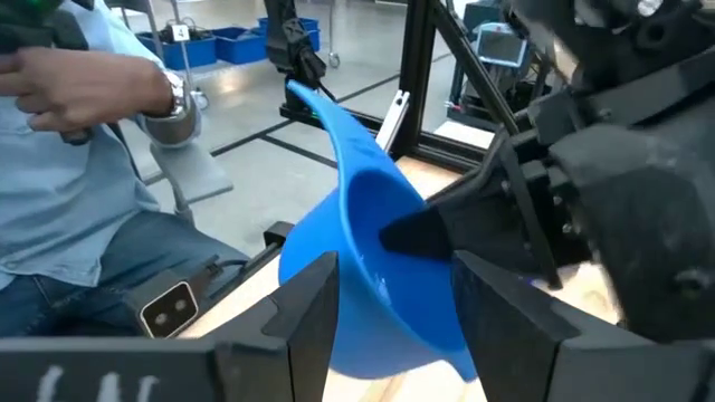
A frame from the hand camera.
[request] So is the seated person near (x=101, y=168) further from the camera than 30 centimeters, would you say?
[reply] Yep.
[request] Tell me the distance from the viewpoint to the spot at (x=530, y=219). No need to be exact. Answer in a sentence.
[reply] The spot at (x=530, y=219) sits about 12 centimeters away.
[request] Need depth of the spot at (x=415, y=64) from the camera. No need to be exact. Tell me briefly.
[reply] Close to 54 centimeters.
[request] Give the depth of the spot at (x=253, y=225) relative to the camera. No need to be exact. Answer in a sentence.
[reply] I'd estimate 201 centimeters.
